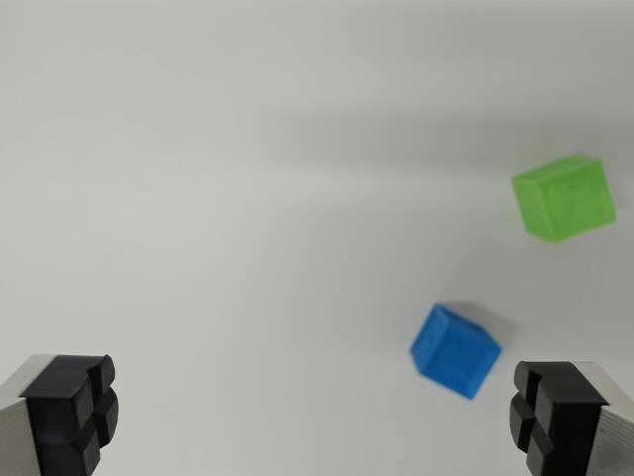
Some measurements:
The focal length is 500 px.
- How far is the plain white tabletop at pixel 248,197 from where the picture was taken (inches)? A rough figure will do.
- About 18 inches.
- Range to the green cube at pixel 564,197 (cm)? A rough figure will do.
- The green cube at pixel 564,197 sits about 41 centimeters away.
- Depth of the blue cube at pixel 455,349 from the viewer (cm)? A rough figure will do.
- About 44 centimeters.
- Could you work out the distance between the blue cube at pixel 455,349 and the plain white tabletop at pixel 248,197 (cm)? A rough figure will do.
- Close to 23 centimeters.
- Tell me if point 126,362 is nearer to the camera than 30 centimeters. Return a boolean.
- False
